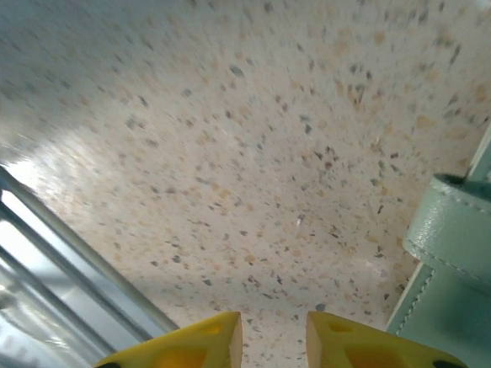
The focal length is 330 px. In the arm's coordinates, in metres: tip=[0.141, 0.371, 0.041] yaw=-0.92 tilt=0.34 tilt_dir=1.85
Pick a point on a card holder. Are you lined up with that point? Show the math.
Card holder: at (478, 279)
Where the gripper would land: (301, 270)
Error right in the image: about 0.050 m
Error up in the image: about 0.019 m (measured parallel to the ground, though from here the point appears below the landing spot)
Image right, in the arm's axes = (cos(yaw), sin(yaw)) = (cos(-0.92), sin(-0.92)) = (0.606, -0.796)
Image up, in the arm's axes = (-sin(yaw), cos(yaw)) = (0.796, 0.606)
Move = error right * image right + error up * image up = 0.050 * (0.606, -0.796) + 0.019 * (0.796, 0.606) = (0.045, -0.028) m
Goal = tip + move = (0.141, 0.371) + (0.045, -0.028) = (0.186, 0.343) m
Distance to move = sqrt(0.045^2 + (-0.028)^2) = 0.053 m
Lined up (within 0.02 m)? 0.053 >= 0.02, so no
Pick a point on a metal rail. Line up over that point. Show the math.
Metal rail: at (49, 253)
Where the gripper would land: (301, 270)
Error right in the image: about -0.131 m
Error up in the image: about -0.013 m (measured parallel to the ground, though from here the point appears above the landing spot)
Image right, in the arm's axes = (cos(yaw), sin(yaw)) = (cos(-0.92), sin(-0.92)) = (0.606, -0.796)
Image up, in the arm's axes = (-sin(yaw), cos(yaw)) = (0.796, 0.606)
Move = error right * image right + error up * image up = -0.131 * (0.606, -0.796) + (-0.013) * (0.796, 0.606) = (-0.090, 0.096) m
Goal = tip + move = (0.141, 0.371) + (-0.090, 0.096) = (0.051, 0.467) m
Distance to move = sqrt((-0.090)^2 + 0.096^2) = 0.132 m
Already lined up (within 0.02 m)? 0.132 >= 0.02, so no
